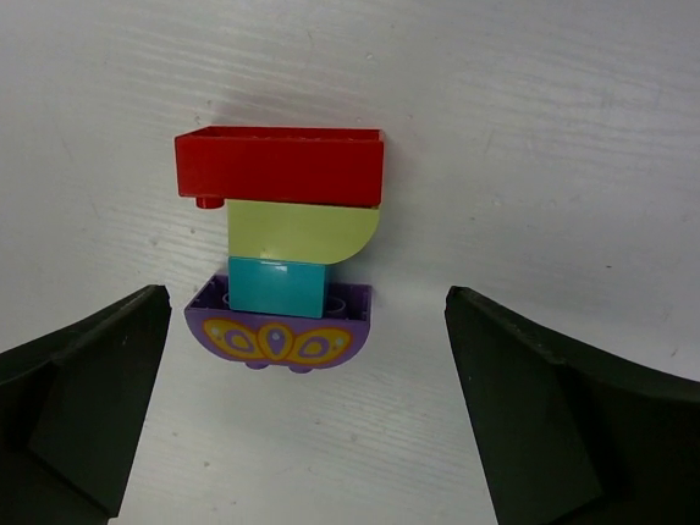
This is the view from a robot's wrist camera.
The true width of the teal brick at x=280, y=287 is 0.02 metres.
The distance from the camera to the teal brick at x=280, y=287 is 0.16 metres.
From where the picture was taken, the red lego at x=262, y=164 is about 0.14 metres away.
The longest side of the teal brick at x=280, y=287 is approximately 0.03 metres.
